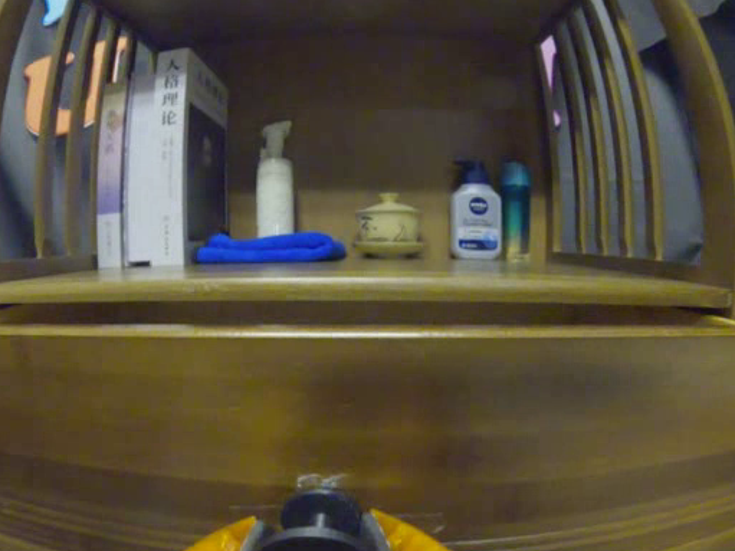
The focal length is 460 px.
### What's the distance from my viewpoint to the drawer at column 337, row 415? Use cm. Number only.
12.8

### Which is at a greater distance from the camera, the tabletop at column 337, row 282 or the surface at column 580, row 505?
tabletop at column 337, row 282

### The surface at column 507, row 84 is it farther from camera than the surface at column 597, row 348? Yes or no?
yes

### Less than 70 centimeters from the camera: is that where the surface at column 187, row 177 is? Yes or no?
yes

### please estimate depth for the surface at column 673, row 219
Use cm. Number only.
77.6

### Is the surface at column 219, row 433 more distant from the camera than 19 centimeters? Yes or no?
no

